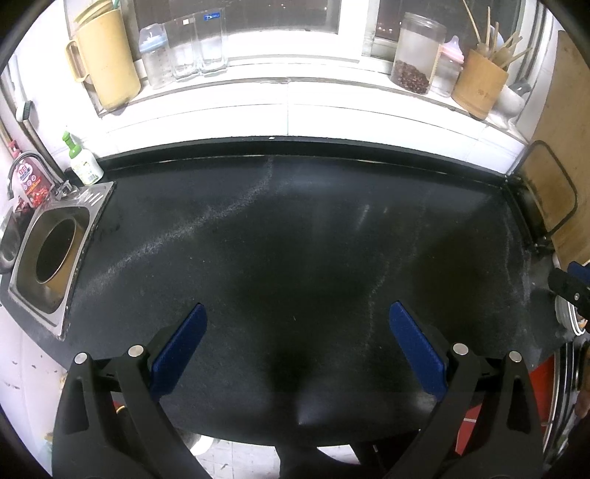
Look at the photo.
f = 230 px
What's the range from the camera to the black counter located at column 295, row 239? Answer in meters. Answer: approximately 0.361 meters
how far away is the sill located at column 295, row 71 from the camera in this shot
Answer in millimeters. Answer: approximately 335 millimeters
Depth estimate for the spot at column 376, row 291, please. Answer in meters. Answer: approximately 0.320 meters
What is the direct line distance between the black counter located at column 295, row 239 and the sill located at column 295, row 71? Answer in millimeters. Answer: approximately 311 millimeters
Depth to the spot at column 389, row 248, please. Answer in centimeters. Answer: approximately 35.7 centimeters
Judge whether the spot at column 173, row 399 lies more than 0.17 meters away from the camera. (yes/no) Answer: yes
